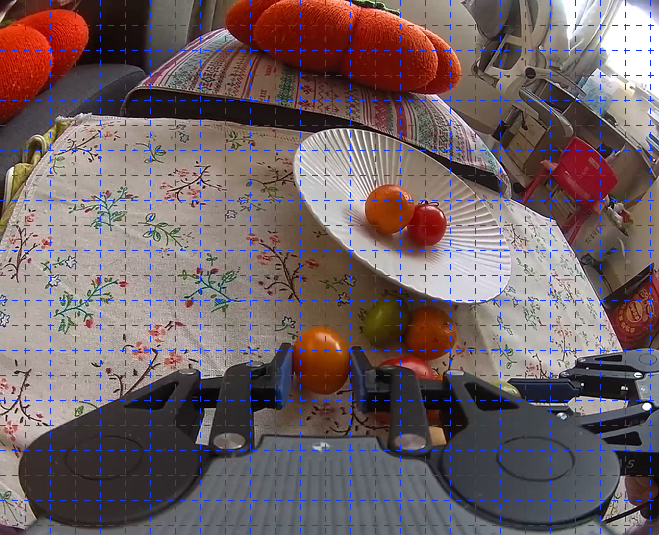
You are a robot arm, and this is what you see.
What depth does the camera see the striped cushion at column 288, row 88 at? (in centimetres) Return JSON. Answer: {"estimate_cm": 31.0}
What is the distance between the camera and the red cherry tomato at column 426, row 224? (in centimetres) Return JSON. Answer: {"estimate_cm": 25.2}
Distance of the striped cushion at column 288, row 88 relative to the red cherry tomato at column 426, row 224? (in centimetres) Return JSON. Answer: {"estimate_cm": 22.9}
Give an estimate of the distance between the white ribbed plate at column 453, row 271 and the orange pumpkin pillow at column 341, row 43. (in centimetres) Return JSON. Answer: {"estimate_cm": 28.5}
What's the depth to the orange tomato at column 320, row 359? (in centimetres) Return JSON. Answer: {"estimate_cm": 14.0}
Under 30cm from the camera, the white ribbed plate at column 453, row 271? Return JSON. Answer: {"estimate": true}
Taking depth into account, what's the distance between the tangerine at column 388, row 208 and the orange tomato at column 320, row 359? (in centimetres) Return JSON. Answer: {"estimate_cm": 14.6}
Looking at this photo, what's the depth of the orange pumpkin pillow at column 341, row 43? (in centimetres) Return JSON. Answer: {"estimate_cm": 27.7}
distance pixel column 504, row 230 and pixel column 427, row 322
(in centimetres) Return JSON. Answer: {"estimate_cm": 27.8}
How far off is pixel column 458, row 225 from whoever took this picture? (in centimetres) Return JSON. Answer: {"estimate_cm": 28.6}
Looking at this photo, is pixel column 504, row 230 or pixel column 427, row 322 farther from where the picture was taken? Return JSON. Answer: {"estimate": "pixel column 504, row 230"}
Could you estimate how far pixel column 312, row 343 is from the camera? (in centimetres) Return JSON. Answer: {"estimate_cm": 14.4}
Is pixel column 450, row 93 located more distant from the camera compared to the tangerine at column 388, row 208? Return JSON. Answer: {"estimate": true}
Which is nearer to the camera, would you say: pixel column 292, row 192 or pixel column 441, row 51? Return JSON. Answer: {"estimate": "pixel column 292, row 192"}
